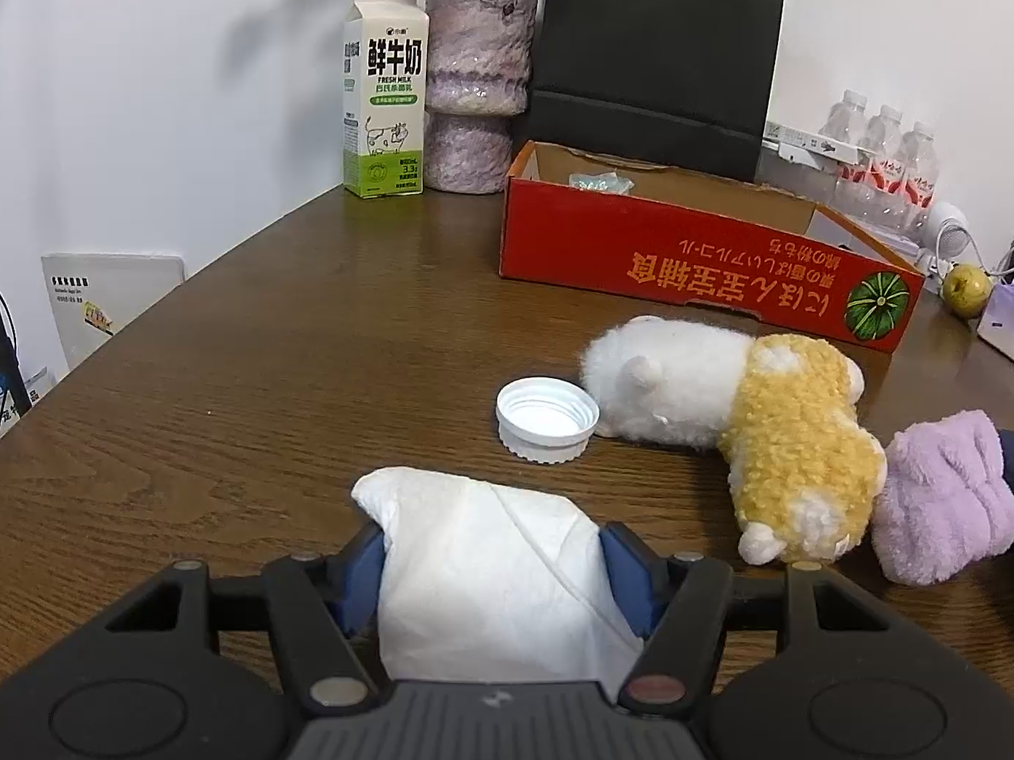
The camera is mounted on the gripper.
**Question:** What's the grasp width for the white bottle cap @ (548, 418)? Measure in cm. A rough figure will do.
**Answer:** 4 cm.

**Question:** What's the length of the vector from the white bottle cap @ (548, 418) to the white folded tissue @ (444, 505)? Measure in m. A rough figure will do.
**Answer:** 0.08 m.

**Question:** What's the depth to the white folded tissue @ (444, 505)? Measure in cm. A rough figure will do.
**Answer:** 14 cm.

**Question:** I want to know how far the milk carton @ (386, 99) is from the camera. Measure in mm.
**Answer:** 487 mm.

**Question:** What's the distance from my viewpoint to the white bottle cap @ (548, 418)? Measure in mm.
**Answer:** 213 mm.

